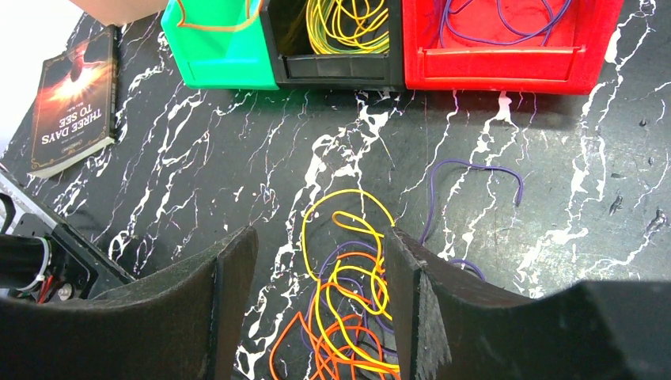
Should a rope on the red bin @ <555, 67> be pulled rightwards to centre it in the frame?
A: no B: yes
A: no
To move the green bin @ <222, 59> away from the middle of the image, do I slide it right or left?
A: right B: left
B: left
